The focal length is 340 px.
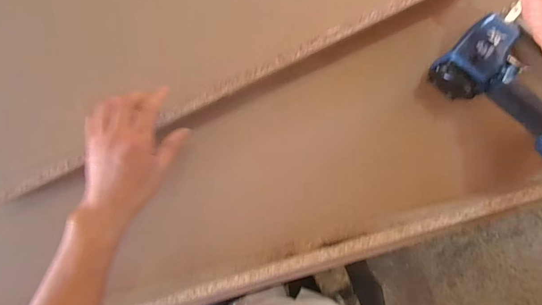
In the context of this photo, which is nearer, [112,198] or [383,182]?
[112,198]

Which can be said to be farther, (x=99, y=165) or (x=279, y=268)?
(x=279, y=268)

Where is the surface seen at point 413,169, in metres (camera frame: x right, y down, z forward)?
(0.201, 0.023, 0.498)

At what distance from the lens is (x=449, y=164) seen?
49.8cm

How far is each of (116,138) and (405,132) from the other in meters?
0.388

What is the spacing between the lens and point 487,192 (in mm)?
498

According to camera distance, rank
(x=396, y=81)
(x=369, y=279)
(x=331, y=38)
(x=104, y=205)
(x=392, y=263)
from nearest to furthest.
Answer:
1. (x=104, y=205)
2. (x=331, y=38)
3. (x=396, y=81)
4. (x=369, y=279)
5. (x=392, y=263)

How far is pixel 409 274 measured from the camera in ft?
4.766

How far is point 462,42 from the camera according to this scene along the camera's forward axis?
0.420 m

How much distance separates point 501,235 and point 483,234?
0.223ft

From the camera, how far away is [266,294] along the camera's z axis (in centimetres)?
53.1

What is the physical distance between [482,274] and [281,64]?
4.824 feet

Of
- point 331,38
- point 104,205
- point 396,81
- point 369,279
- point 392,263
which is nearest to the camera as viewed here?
point 104,205

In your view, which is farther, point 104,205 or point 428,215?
point 428,215

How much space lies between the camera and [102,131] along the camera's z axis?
1.261ft

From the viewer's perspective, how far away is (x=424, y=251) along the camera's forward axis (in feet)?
4.790

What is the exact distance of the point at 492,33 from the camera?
1.379 feet

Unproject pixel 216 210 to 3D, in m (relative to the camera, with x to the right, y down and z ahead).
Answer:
(-0.086, 0.087, 0.524)

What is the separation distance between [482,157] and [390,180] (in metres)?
0.137

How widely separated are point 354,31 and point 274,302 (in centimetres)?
39.6

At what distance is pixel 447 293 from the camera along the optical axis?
1485 millimetres

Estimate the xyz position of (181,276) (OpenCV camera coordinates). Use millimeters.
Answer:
(-139, 188, 529)

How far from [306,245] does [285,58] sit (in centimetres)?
26.8
